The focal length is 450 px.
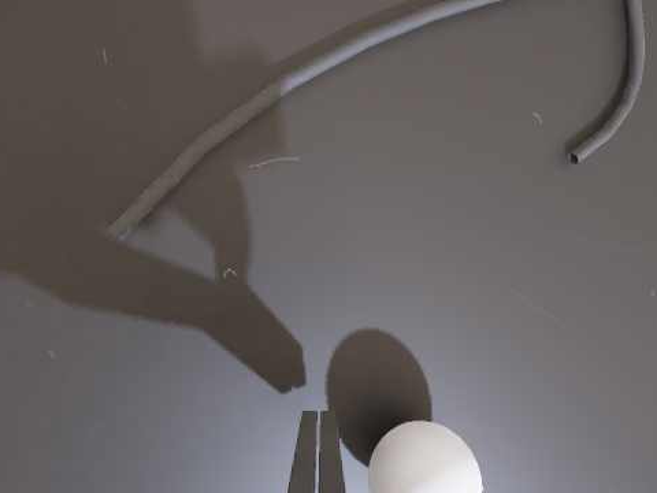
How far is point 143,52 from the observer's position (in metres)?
0.113

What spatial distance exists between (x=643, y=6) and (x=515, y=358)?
12.7 cm

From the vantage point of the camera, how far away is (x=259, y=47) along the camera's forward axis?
120mm

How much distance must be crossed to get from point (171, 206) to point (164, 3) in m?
0.051

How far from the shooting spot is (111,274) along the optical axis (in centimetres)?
11.5

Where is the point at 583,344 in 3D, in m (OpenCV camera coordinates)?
(0.089, 0.034, 0.155)

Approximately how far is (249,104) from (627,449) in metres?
0.178

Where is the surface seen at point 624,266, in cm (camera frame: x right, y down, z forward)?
(10.5, 0.7, 15.8)

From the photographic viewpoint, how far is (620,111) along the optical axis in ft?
0.485

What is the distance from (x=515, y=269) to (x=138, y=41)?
127 mm

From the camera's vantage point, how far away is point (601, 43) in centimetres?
14.8

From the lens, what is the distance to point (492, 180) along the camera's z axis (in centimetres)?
14.1

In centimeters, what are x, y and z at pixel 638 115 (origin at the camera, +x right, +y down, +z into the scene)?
(10.7, -4.5, 15.4)

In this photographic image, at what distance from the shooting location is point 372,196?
13.1cm

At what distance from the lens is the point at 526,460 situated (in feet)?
0.500

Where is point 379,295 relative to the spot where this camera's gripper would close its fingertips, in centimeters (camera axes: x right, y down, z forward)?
(1.8, -3.3, 1.4)

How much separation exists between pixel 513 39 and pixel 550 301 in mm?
86

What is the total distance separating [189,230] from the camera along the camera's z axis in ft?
0.390

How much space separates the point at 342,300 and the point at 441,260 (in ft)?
0.110
